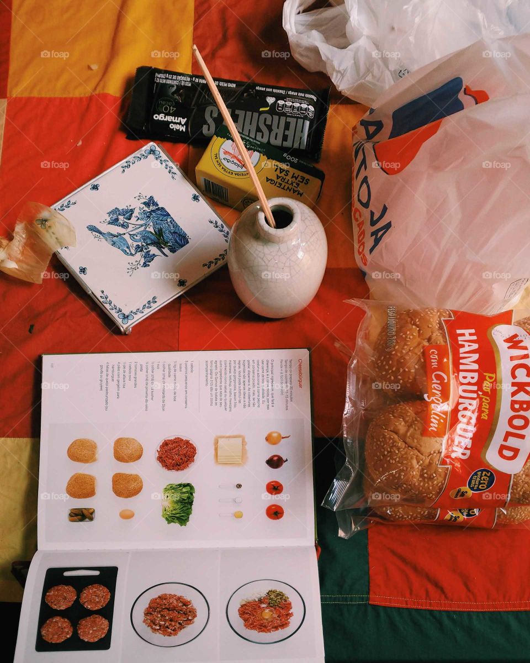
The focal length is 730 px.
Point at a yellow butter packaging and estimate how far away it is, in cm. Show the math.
Location: (268, 167)
Edge pixels: (197, 164), (322, 183)
Apparent size = √((322 - 197)² + (183 - 164)²) = 126 px
Real size ≈ 11.3 cm
Distance = focal length · real size / apparent size = 730 · 11.3 / 126 = 65.5 cm
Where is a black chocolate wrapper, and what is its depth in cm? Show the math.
Location: (243, 100)
Edge pixels: (132, 100), (324, 122)
Apparent size = √((324 - 132)² + (122 - 100)²) = 193 px
Real size ≈ 18.0 cm
Distance = focal length · real size / apparent size = 730 · 18.0 / 193 = 68.1 cm
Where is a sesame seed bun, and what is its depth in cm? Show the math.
Location: (404, 454)
Edge pixels: (390, 407), (418, 503)
Apparent size = √((418 - 390)² + (503 - 407)²) = 100 px
Real size ≈ 7.4 cm
Distance = focal length · real size / apparent size = 730 · 7.4 / 100 = 54.0 cm
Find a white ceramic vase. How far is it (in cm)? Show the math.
Location: (277, 257)
Edge pixels: (269, 317), (286, 199)
Apparent size = √((286 - 269)² + (317 - 199)²) = 119 px
Real size ≈ 9.2 cm
Distance = focal length · real size / apparent size = 730 · 9.2 / 119 = 56.4 cm
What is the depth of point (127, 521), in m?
0.613
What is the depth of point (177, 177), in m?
0.681
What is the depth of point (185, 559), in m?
0.606
